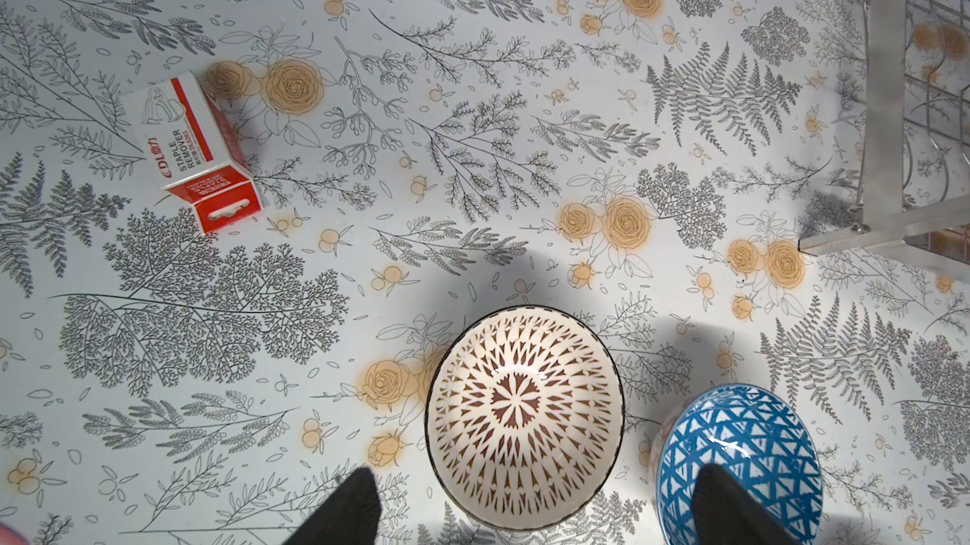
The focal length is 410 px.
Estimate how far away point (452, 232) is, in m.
0.299
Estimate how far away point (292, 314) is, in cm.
26.8
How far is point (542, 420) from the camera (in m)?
0.276
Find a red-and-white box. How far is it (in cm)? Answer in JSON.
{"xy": [189, 134], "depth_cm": 24.3}
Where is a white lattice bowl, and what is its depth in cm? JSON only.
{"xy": [523, 416], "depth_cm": 27.5}
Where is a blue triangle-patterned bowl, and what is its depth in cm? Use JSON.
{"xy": [739, 429], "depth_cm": 30.2}
